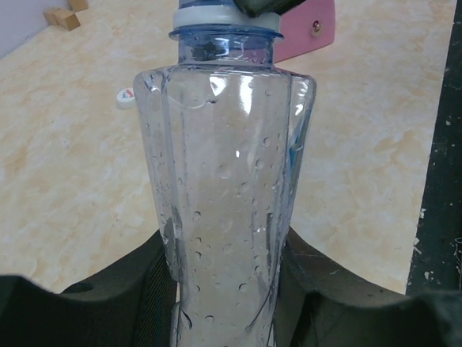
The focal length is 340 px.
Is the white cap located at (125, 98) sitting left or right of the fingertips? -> Left
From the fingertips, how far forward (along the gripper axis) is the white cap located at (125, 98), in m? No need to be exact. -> About 0.30 meters
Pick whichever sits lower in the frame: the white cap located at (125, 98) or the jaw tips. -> The jaw tips
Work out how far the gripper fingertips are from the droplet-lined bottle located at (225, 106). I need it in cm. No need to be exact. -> About 8 centimeters
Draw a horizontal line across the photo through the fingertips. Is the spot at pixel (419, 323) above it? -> No
